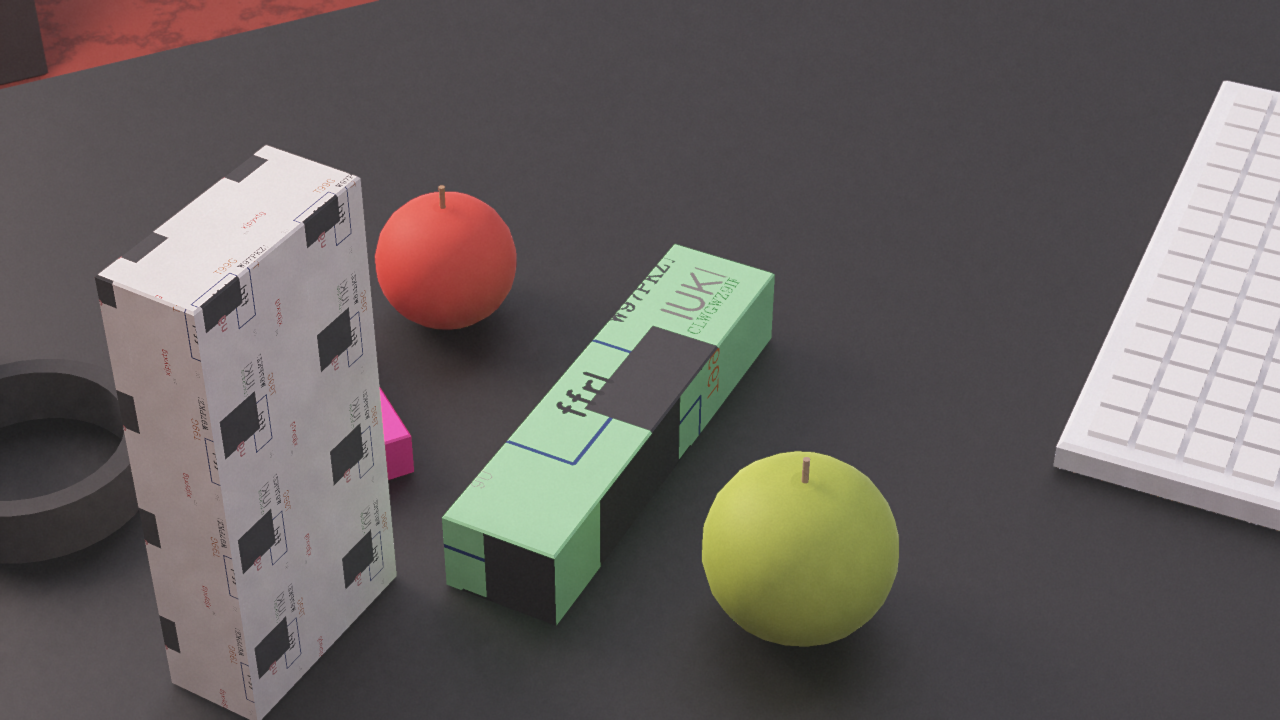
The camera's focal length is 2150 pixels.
**distance from camera to the spot at x=1146, y=63, in millimetres? Return JSON.**
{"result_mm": 1095}

**Give the 3D distance separating the box at x=254, y=424 and the spot at x=718, y=469. Report lengths in millimetres. Return JSON.**
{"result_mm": 229}

**depth from camera for the spot at x=141, y=315
Report lengths in millimetres. Return JSON.**
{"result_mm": 647}

**Out of the box at x=254, y=424 and the spot at x=888, y=471, which one is the farther away? Return JSON.**
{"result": "spot at x=888, y=471"}

